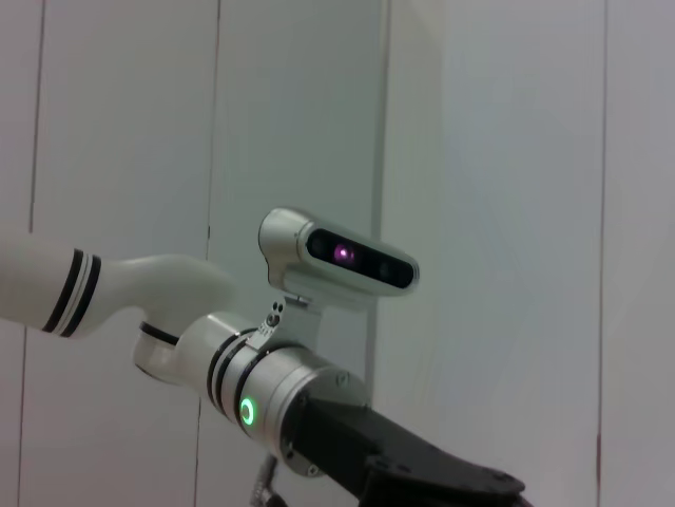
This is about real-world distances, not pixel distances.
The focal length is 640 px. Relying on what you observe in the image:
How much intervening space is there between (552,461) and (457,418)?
245mm

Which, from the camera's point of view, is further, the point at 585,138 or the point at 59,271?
the point at 585,138

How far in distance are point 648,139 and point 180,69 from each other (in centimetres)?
109.7

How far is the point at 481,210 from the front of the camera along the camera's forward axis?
87.7 centimetres

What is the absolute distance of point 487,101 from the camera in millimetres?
865

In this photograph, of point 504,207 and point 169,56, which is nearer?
point 504,207

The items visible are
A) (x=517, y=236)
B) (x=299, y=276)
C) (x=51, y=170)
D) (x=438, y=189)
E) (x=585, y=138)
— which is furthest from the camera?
(x=51, y=170)

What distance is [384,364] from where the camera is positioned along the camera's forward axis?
4.540 ft

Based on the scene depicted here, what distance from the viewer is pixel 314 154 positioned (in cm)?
145.0

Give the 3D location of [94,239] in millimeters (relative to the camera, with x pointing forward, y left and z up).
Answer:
(1420, 553, 38)

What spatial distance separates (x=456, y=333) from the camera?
0.95 m

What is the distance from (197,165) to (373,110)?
416mm

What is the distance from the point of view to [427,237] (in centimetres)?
116.3

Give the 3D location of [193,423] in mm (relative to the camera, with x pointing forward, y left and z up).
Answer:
(1479, 348, -383)

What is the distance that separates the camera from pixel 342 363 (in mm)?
1475

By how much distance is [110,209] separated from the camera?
1419 mm

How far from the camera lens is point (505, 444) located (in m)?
0.82

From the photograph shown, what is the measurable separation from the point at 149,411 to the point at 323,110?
0.79 metres

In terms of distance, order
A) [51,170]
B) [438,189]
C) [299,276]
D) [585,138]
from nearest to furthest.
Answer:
[299,276] → [585,138] → [438,189] → [51,170]

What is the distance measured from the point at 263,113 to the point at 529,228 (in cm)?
83.6

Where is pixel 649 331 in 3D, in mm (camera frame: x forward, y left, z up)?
(577, -273, -67)

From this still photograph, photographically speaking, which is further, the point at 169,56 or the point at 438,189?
the point at 169,56

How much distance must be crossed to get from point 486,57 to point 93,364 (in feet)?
3.55
